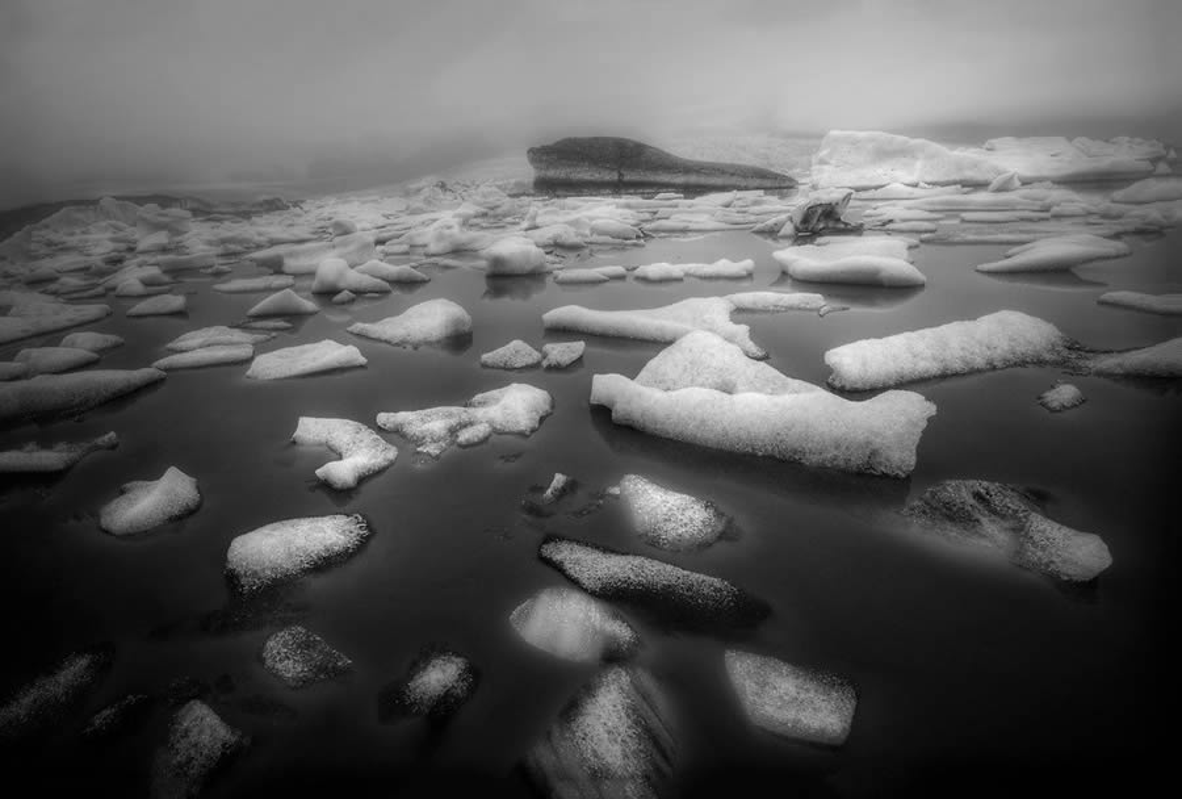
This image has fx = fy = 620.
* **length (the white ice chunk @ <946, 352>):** 1.60 m.
